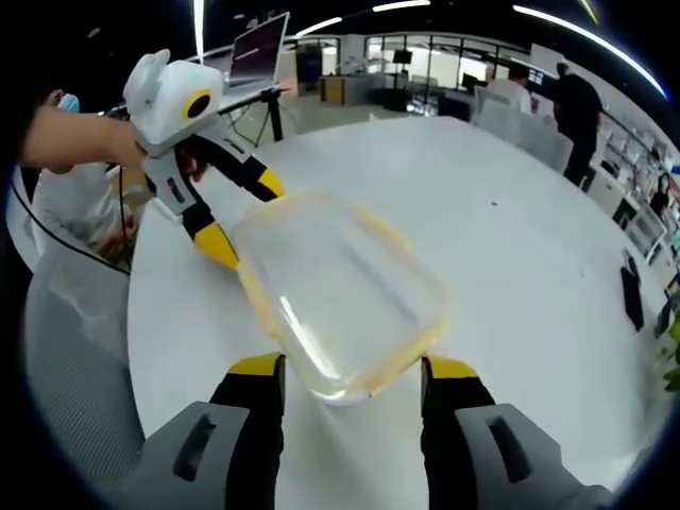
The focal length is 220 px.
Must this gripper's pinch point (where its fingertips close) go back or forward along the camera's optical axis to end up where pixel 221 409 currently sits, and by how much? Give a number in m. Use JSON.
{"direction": "back", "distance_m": 0.074}

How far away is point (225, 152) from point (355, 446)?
0.274 metres

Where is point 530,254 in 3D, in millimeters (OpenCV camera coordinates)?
(261, -5, 248)

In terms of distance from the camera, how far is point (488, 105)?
2.185 ft

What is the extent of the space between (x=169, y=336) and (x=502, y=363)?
34.2cm

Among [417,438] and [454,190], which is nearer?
[417,438]

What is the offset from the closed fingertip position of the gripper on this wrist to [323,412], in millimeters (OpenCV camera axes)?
(-32, 64, 16)

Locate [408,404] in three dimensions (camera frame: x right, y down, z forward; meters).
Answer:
(0.047, 0.116, 0.147)

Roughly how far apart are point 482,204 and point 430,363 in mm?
323

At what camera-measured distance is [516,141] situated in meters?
0.640

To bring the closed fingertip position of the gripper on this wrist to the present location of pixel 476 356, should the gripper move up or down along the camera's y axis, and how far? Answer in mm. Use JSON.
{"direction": "down", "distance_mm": 34}

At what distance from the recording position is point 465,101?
10.545ft

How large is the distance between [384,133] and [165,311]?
0.622 metres

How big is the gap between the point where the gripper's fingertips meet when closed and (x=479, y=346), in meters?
0.122

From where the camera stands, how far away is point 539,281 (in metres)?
0.217

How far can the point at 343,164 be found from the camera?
0.404 meters

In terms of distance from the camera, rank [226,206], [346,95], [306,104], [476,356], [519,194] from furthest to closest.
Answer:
[306,104] → [346,95] → [519,194] → [226,206] → [476,356]

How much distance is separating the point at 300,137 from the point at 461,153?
1.388ft

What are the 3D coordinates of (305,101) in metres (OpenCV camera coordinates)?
(-1.064, -3.779, 4.400)

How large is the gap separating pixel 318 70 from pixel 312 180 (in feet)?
18.678

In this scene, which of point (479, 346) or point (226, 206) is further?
point (226, 206)

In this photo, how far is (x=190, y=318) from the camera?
19.5cm

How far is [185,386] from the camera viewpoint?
0.145 m

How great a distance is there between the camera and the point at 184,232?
11.41 inches

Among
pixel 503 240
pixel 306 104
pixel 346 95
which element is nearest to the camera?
pixel 503 240

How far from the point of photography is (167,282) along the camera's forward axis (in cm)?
22.5

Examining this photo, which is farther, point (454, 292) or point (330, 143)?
point (330, 143)
